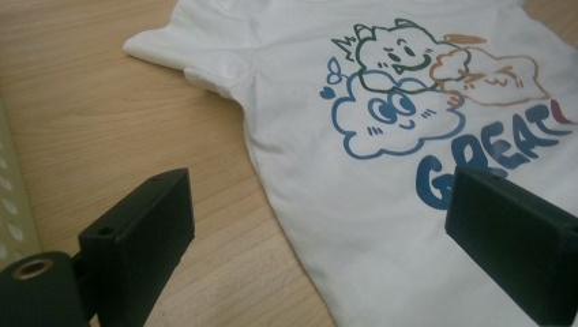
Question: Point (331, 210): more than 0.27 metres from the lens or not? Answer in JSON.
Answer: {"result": false}

